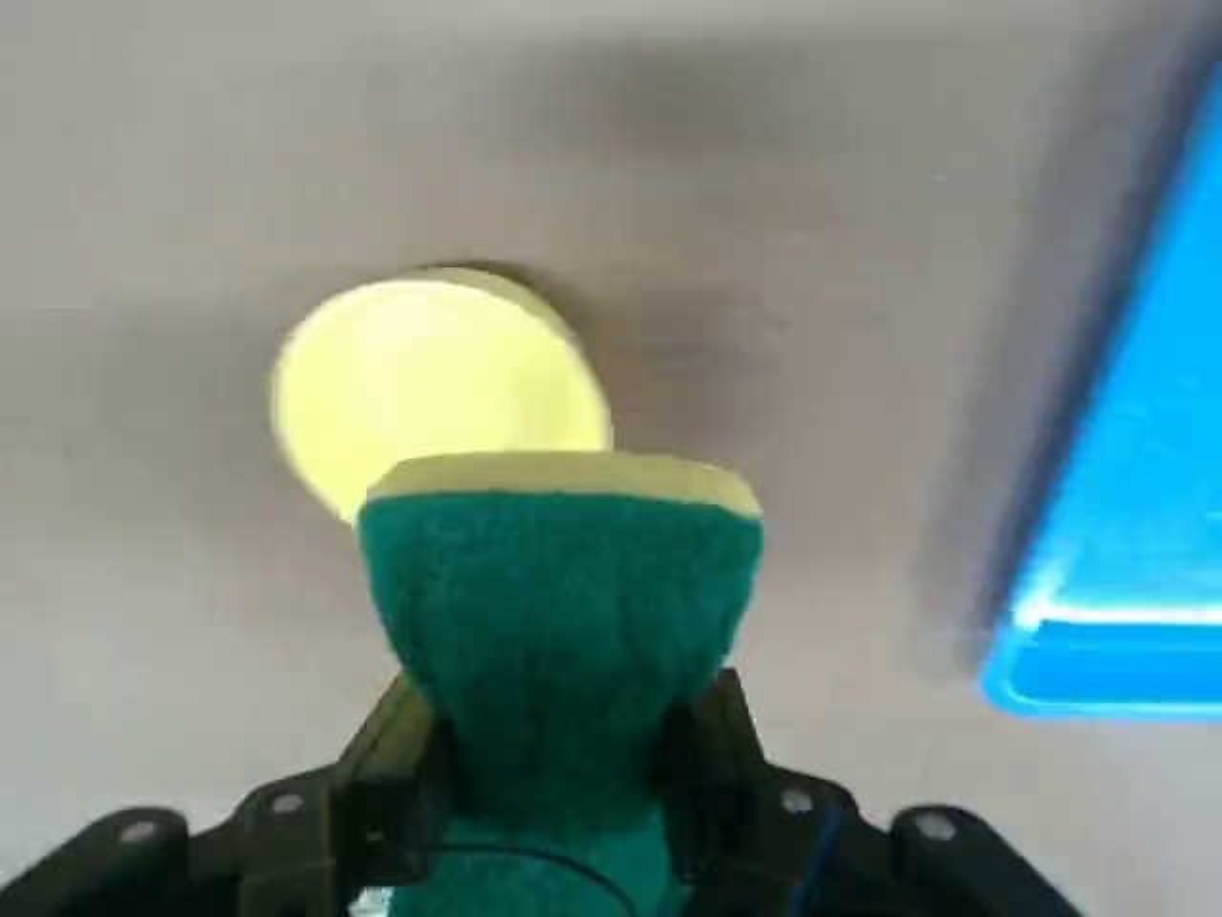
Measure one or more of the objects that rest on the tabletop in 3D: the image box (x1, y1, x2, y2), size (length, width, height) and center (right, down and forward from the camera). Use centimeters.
- yellow round lid: [271, 267, 611, 522]; [11.7, 8.0, 4.4]; [-6.4, -3.4, 27.6] cm

